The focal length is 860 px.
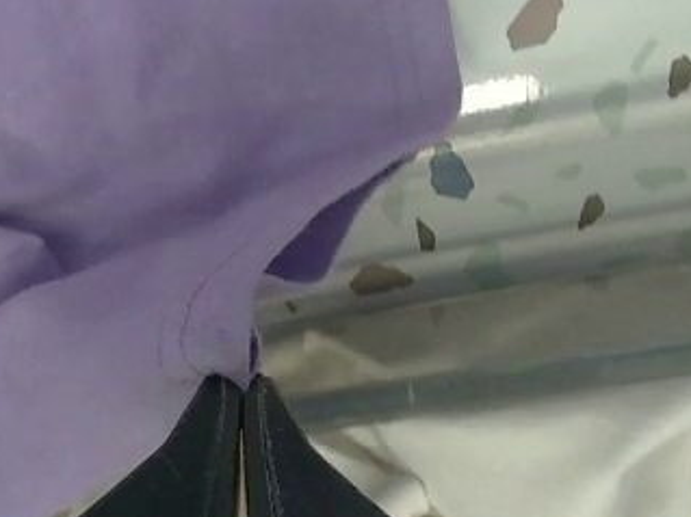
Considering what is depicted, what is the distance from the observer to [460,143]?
0.909ft

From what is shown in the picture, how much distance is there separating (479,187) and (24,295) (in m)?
0.153

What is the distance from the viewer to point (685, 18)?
26.5 cm

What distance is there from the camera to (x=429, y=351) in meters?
0.268

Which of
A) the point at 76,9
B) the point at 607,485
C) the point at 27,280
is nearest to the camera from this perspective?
the point at 607,485

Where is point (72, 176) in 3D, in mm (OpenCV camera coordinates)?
(-88, -27, 268)

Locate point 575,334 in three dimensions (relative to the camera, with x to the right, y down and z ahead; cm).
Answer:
(6.9, 2.3, 26.7)

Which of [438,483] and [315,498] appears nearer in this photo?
[315,498]

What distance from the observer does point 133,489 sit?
0.291ft

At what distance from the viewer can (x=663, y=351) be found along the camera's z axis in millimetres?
228

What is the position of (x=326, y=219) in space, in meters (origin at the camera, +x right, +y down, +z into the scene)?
(-0.007, -0.012, 0.277)

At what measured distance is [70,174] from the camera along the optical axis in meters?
0.267

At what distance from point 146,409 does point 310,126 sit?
0.108 meters

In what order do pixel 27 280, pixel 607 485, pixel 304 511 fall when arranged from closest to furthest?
pixel 304 511, pixel 607 485, pixel 27 280

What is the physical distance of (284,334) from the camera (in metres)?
0.298

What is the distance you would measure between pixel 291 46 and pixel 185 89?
0.035m

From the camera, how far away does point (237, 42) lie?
0.253 metres

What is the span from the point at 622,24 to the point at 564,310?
0.088m

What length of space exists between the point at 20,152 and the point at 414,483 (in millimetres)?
157

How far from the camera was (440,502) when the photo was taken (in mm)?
233

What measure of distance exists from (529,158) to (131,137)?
12.7cm

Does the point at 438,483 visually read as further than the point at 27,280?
No

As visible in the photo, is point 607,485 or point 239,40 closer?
point 607,485
